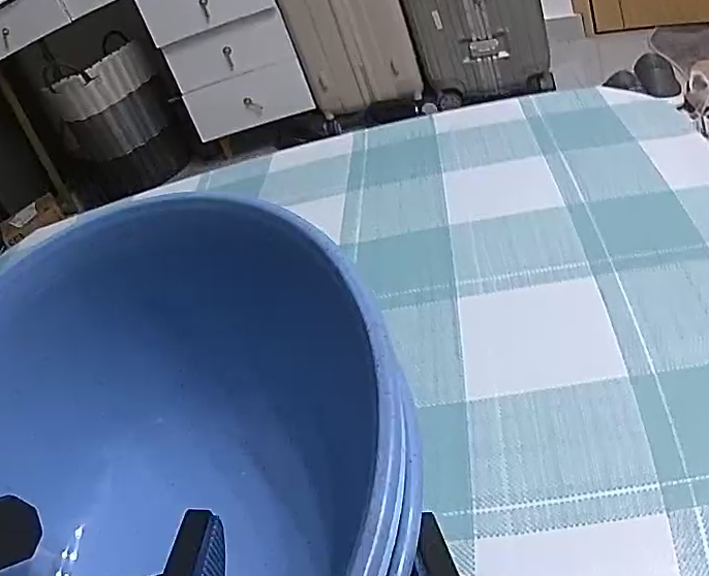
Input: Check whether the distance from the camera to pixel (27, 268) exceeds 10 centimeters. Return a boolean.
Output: True
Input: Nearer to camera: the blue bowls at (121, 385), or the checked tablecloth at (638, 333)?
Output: blue bowls
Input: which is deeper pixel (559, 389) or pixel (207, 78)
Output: pixel (207, 78)
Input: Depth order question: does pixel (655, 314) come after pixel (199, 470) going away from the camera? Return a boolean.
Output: True
